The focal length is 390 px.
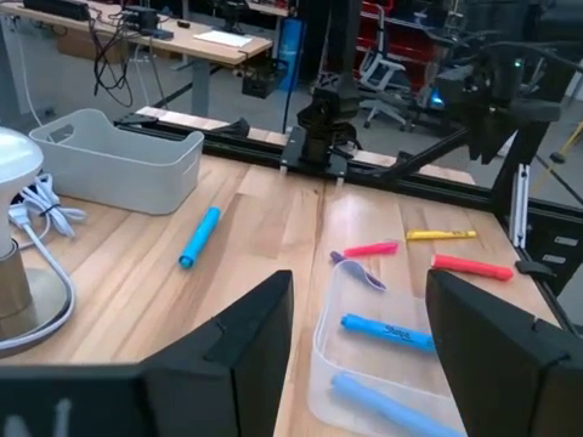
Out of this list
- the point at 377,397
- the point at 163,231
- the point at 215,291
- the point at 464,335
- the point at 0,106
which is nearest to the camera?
the point at 464,335

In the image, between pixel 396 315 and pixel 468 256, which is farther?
pixel 468 256

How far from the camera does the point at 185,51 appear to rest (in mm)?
1845

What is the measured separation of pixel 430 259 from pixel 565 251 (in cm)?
37.3

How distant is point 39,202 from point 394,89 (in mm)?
3974

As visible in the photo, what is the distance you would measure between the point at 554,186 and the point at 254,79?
2610 millimetres

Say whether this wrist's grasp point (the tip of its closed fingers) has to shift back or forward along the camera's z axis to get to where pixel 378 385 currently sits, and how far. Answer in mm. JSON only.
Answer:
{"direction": "forward", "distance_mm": 211}

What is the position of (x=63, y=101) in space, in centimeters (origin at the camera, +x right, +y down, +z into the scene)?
(-167.0, -86.4, 305.2)

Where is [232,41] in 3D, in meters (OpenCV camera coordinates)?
(-0.308, -0.939, 2.128)

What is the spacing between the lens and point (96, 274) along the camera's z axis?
17.64 inches

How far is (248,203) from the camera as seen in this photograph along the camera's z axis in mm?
622

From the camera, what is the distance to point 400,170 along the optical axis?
74.1 cm

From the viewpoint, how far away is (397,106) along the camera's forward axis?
3.89 meters

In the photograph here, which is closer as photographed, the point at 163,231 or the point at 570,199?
the point at 163,231

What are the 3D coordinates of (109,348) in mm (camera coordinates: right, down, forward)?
(-164, 119, 371)

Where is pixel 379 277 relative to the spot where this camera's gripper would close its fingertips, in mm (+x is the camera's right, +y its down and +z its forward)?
(97, 58, 406)

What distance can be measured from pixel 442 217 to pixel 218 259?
409 mm

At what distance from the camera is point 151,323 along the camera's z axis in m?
0.40

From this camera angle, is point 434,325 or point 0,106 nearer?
point 434,325

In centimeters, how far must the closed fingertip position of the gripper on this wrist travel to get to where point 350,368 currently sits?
30.5

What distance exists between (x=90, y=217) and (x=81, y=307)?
163 mm

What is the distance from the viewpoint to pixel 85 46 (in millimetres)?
3725

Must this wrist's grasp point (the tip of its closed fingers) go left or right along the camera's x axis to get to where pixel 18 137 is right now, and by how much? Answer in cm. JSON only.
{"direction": "left", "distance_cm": 23.3}

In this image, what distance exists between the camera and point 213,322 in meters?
0.07

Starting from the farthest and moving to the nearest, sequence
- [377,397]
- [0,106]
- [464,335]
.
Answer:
1. [0,106]
2. [377,397]
3. [464,335]

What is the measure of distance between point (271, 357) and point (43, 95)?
11.944ft

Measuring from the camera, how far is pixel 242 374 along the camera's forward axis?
63mm
